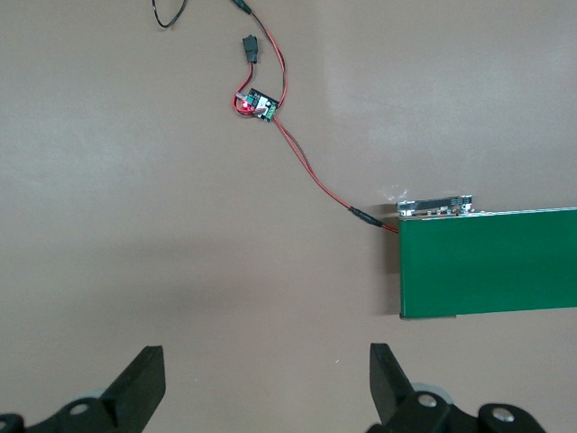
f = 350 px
Operator: Estimate how far from the lens pixel [444, 42] is. I need it in mm.
Robot: I'd say 533 mm.
Operator: Report the depth value at pixel [551, 253]. I need it in mm.
Robot: It's 503 mm away.
Operator: From where this photo was taken, how far away is pixel [519, 239]? I need it in mm.
Robot: It's 501 mm away.
Operator: depth from camera for pixel [59, 218]
I need it in mm.
Robot: Its depth is about 579 mm.
Operator: From pixel [551, 253], how far is pixel [519, 239]? I need it in mm.
Robot: Just about 51 mm.
Operator: i need the depth for pixel [354, 104]
I need it in mm.
Robot: Looks like 548 mm.
Operator: How far is pixel [2, 295] from where the picture was taken? I need it in mm.
Robot: 599 mm, roughly.
Operator: What's the distance to pixel [351, 120] from the camera position? I need it in mm.
Robot: I'd estimate 552 mm.
